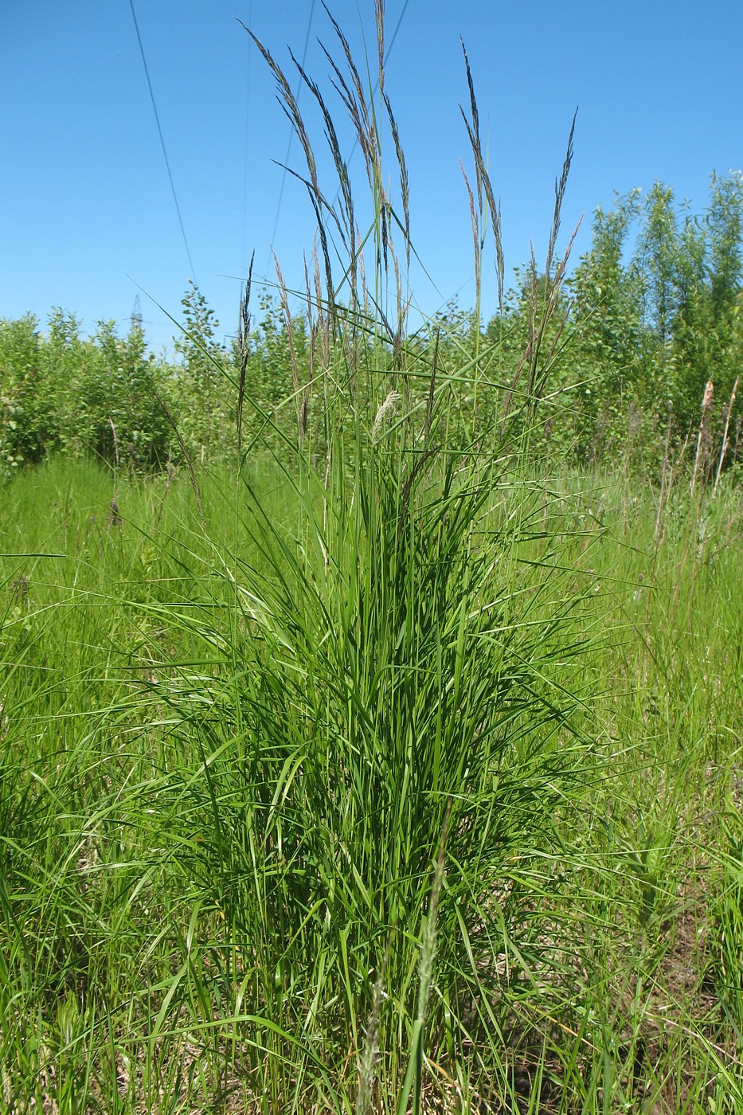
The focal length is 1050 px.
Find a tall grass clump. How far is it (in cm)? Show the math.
Position in the image: (381, 674)
Edge pixels: (365, 1104), (381, 11)
Size in the image = √((381 − 365)² + (1104 − 11)²) = 1093 px
Physical size ≈ 135.0 cm
Depth = focal length × physical size / size in the image = 1050 × 135.0 / 1093 = 129.7 cm
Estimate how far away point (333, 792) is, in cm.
128.9
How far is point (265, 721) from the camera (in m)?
1.295
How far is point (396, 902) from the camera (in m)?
1.198
